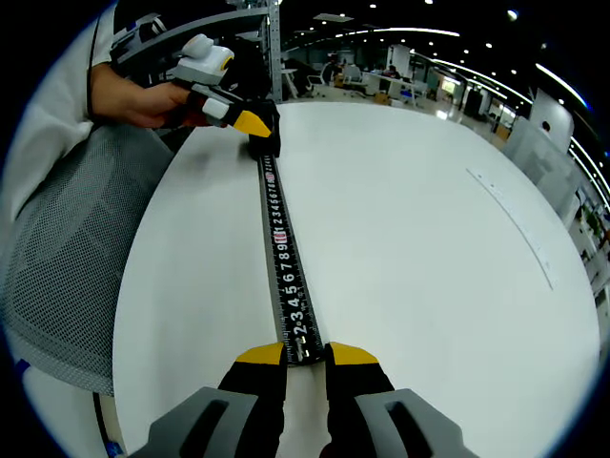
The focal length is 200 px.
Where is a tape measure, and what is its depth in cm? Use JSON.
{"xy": [295, 319], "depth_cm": 12.2}
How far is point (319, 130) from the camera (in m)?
0.369
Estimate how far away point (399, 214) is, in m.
0.198
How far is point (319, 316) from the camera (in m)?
0.137
